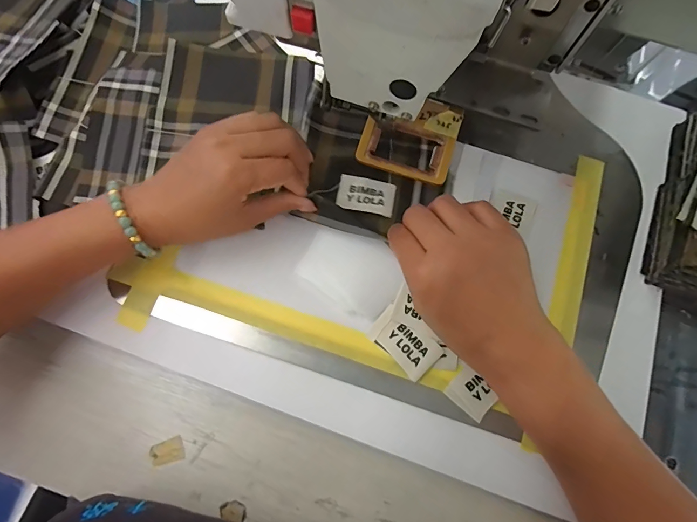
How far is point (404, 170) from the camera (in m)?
0.326
